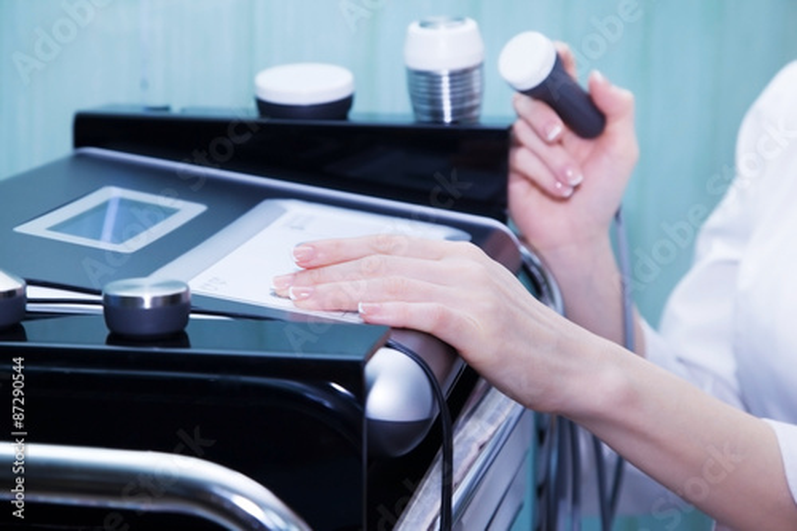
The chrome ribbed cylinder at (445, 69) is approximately 0.055 m in width.
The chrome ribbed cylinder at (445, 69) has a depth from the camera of 1.243 m.
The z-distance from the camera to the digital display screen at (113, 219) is 1.081 m.
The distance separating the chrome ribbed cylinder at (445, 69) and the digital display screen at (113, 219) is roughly 0.292 m.
